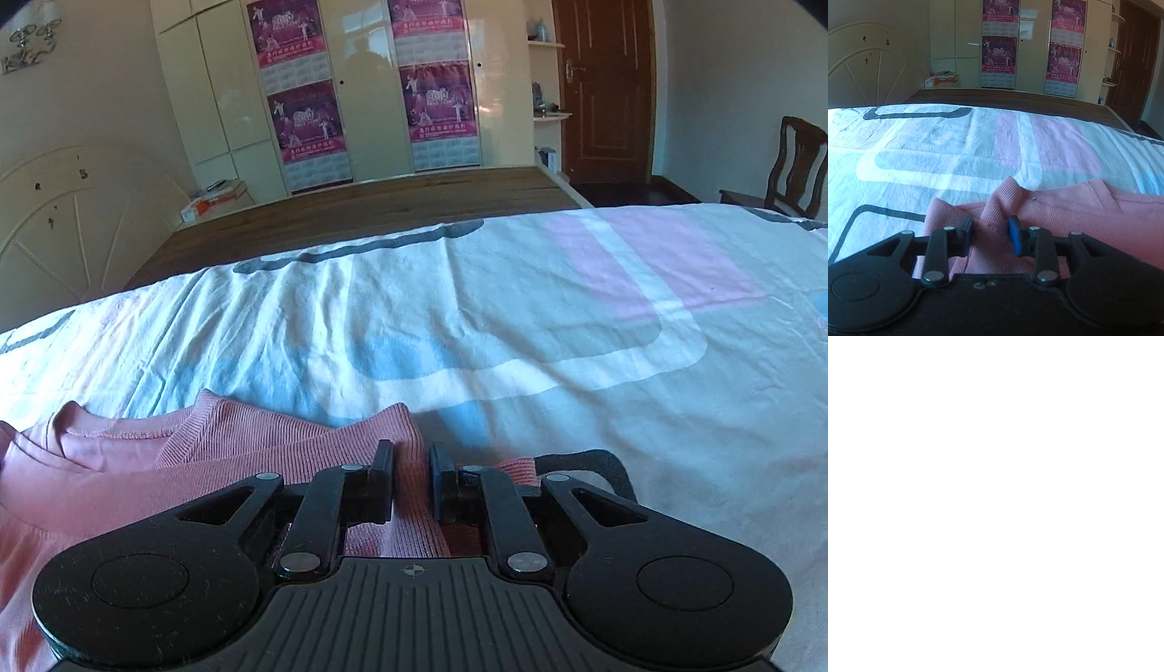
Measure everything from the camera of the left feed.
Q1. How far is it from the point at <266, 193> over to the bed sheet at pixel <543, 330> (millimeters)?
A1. 2356 millimeters

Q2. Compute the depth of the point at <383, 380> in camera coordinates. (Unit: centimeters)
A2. 21.0 centimeters

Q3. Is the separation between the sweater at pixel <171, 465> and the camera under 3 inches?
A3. no

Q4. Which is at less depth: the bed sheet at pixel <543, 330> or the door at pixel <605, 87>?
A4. the bed sheet

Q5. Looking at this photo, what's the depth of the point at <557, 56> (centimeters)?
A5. 192.0 centimeters

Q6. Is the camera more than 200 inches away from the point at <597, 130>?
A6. no

